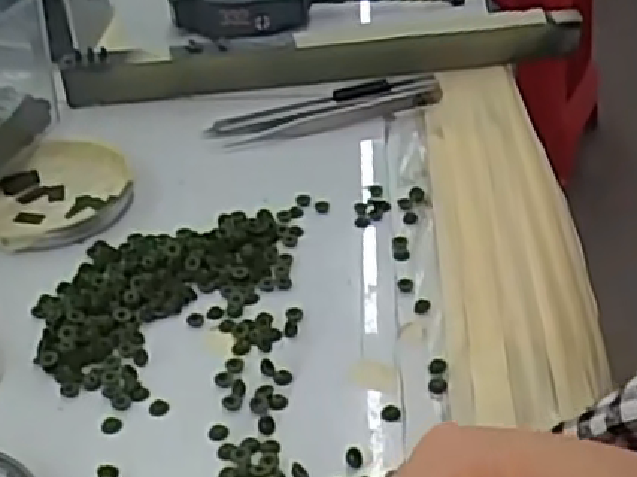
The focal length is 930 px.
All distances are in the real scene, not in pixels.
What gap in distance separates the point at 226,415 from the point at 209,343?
4.1cm

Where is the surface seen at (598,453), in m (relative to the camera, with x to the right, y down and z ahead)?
(0.059, 0.046, 0.190)

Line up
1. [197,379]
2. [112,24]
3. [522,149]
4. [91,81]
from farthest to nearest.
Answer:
1. [112,24]
2. [91,81]
3. [522,149]
4. [197,379]

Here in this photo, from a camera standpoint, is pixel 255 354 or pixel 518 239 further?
pixel 518 239

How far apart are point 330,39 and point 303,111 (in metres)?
0.047

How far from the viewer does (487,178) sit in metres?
0.453

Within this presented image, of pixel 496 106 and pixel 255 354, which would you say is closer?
pixel 255 354

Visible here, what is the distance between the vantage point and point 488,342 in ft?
1.183

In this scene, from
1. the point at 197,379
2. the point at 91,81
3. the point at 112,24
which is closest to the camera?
the point at 197,379

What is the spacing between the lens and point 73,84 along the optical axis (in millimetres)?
531

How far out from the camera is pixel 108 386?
0.358m

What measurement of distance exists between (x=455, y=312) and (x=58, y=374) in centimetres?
15.8

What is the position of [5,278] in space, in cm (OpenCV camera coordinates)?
(-13.2, 1.7, 40.7)

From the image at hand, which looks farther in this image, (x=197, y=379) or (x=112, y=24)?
(x=112, y=24)

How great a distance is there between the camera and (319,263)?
1.368 feet

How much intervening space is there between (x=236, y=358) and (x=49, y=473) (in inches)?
3.16

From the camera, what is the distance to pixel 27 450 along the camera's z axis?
0.335 m

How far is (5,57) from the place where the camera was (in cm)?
47.5

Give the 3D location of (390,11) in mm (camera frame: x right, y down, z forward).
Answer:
(48, -151, 626)

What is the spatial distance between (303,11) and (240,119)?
4.90 inches

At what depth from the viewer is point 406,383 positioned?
354 mm

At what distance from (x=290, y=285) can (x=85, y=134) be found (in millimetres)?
162

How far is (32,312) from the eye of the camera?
1.303ft
